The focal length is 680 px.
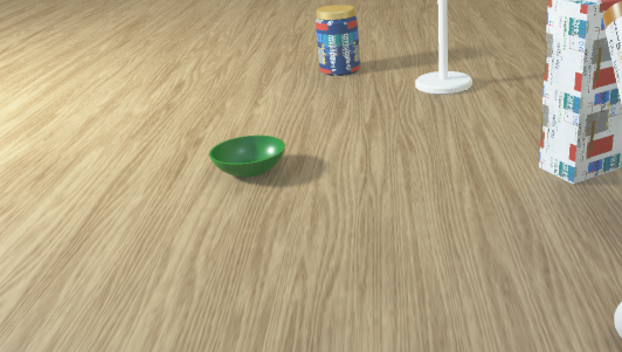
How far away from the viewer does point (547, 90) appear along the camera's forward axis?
31.68 inches

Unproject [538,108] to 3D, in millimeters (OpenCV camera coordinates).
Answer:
(364, -109, 1057)

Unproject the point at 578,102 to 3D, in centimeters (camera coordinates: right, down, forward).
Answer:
(31.0, -8.6, 76.2)

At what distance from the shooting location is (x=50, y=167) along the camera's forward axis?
3.328 feet

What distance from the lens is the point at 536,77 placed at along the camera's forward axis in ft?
3.94

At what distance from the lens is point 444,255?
2.251 feet

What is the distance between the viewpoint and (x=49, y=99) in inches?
52.54

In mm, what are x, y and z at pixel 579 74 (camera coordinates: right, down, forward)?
(306, -116, 750)

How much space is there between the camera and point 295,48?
5.083 ft

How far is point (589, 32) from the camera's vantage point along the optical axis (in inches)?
28.67

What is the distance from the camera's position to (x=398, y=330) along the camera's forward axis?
583 millimetres

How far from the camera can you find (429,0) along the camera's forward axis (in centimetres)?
194.6
